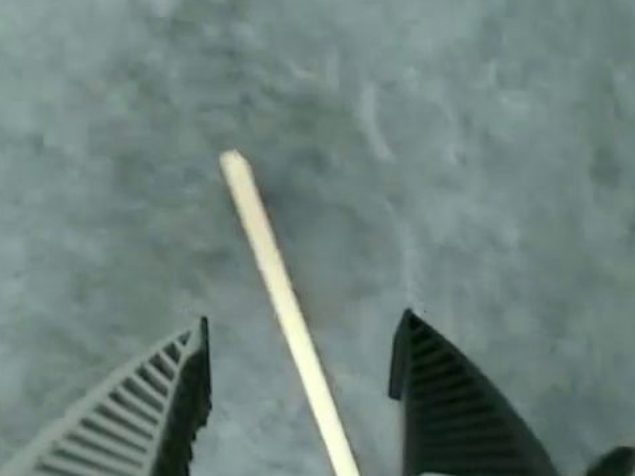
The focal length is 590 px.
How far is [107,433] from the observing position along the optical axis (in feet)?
0.29

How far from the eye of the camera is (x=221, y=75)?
0.475 feet

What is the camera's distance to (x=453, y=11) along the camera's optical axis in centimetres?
15.8

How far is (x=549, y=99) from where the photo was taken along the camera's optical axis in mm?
167

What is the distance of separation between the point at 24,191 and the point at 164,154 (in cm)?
3.4

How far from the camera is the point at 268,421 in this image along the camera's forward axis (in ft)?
0.51

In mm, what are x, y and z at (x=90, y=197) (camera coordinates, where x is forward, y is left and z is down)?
(140, 55, -10)

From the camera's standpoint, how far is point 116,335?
5.70 inches

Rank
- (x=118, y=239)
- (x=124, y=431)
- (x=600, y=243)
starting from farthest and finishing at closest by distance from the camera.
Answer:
(x=600, y=243) → (x=118, y=239) → (x=124, y=431)

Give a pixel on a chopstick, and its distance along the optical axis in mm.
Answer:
(277, 268), 153 mm

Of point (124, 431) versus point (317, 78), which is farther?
point (317, 78)

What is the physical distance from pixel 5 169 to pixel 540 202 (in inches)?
5.45

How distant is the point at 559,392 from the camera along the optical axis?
0.578ft

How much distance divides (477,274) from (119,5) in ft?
0.38

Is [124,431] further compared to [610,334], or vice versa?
[610,334]

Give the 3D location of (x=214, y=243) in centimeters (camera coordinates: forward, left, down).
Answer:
(14.8, 2.6, 0.1)

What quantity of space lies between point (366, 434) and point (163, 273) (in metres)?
0.07

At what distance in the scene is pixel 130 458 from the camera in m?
0.08
